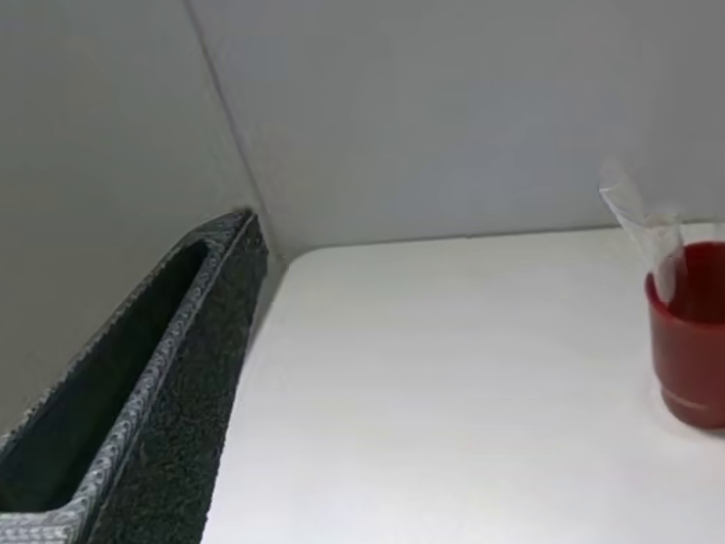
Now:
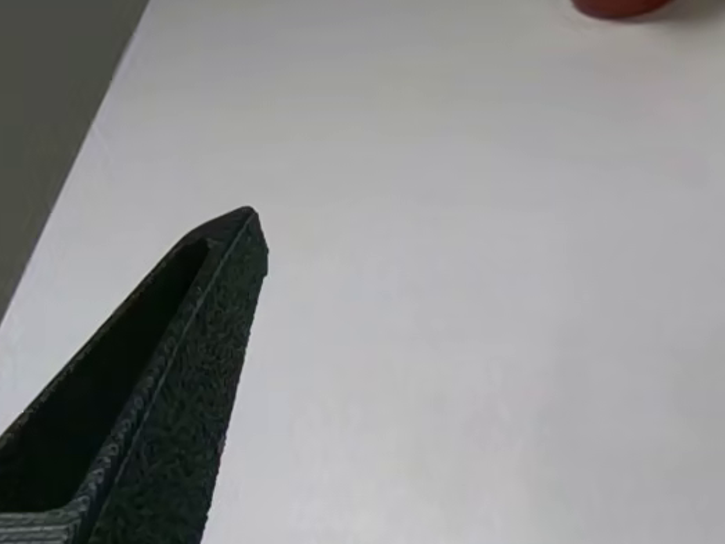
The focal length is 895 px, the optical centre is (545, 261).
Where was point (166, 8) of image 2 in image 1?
[287, 321]
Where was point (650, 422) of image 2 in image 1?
out of view
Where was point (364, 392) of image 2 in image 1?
out of view
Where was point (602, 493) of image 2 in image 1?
out of view
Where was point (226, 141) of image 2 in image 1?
[329, 500]
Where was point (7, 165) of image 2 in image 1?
hidden
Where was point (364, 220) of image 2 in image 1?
out of view
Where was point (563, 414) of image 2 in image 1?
out of view
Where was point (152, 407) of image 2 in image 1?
on the gripper
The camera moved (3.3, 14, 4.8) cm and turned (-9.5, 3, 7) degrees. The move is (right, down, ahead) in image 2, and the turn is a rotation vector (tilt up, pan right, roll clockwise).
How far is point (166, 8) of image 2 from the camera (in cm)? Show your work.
Same point in image 1: (287, 321)
Lens distortion: small
With the camera's turn undone = (287, 321) rotated by (9.5, -3, -7) degrees = (236, 207)
Parallax in y = 207 - 8 = 199 px
Pixels from centre = 207 - 261 = -54 px
Depth = (focal length · move down - pixels from centre · move ahead) / parallax = (895 · 14 - (-54) · 4.8) / 199 = (12530 - (-259.2)) / 199 = 12789.2 / 199 = 64.3 cm
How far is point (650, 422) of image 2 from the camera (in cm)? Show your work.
Same point in image 1: out of view, so can't triangulate
Estimated depth ≈ 32.8 cm
